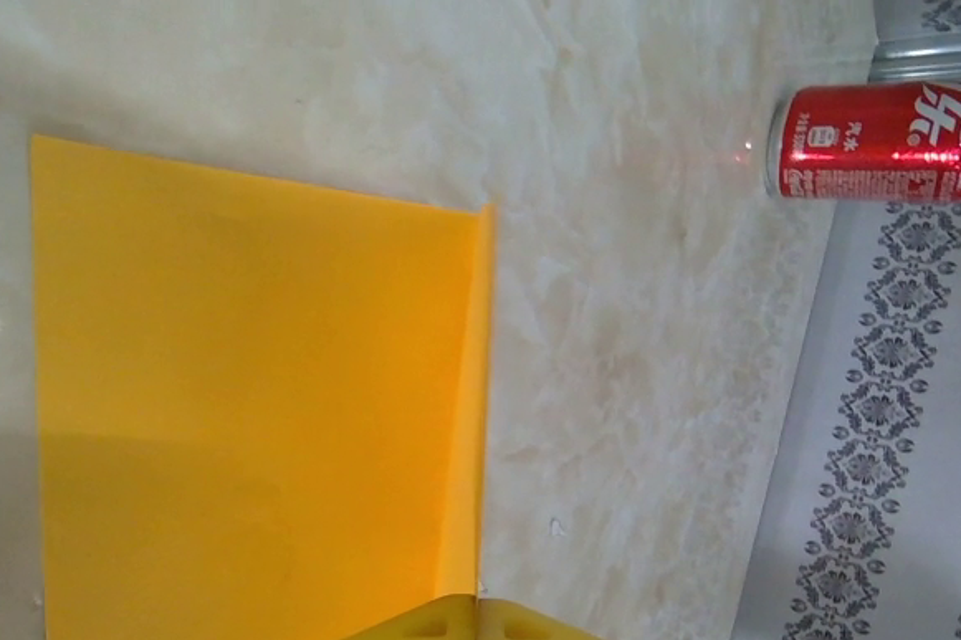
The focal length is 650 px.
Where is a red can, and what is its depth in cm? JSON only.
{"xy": [898, 141], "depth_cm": 35.5}
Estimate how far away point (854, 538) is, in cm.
63.2
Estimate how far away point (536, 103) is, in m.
0.19
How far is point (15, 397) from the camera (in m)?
0.10
